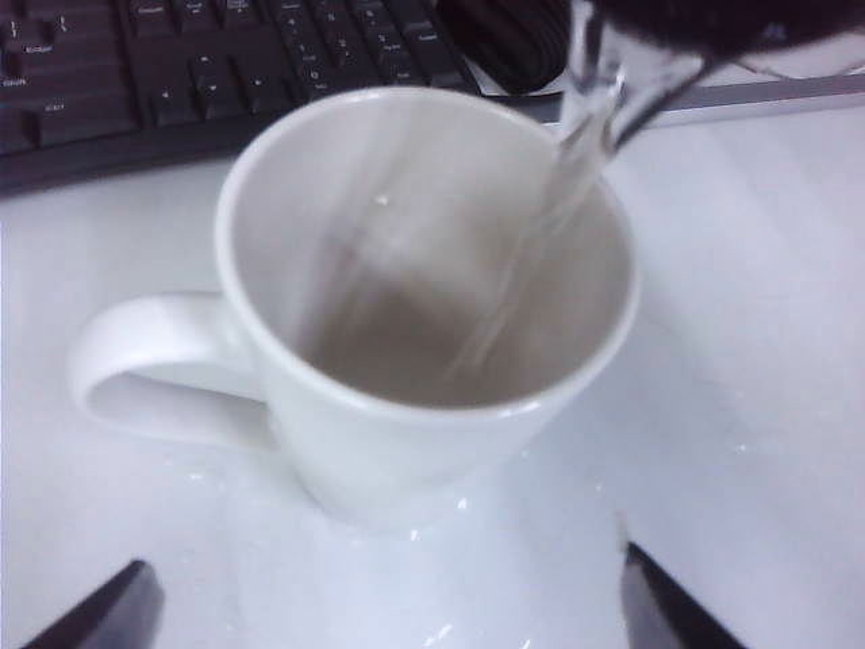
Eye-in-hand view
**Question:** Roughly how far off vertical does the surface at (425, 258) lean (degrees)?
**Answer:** 6°.

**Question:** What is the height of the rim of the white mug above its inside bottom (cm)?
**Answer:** 12 cm.

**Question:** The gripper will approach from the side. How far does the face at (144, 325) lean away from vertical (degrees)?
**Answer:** 79°.

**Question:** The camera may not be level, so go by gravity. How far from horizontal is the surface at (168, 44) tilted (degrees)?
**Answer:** 2°.

